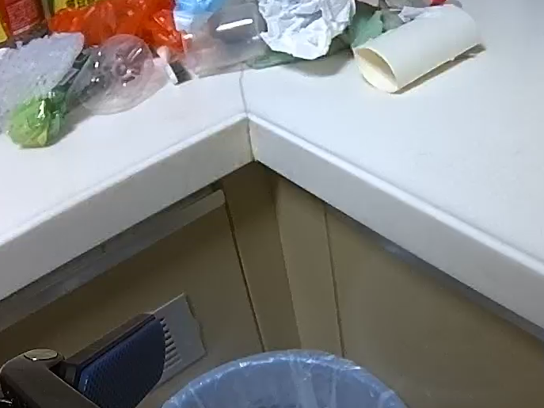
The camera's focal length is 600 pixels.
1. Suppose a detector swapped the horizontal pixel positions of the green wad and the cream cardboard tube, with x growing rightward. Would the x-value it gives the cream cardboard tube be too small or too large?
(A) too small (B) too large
(A)
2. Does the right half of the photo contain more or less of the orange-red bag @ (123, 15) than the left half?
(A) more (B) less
(B)
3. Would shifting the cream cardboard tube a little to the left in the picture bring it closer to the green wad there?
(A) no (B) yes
(B)
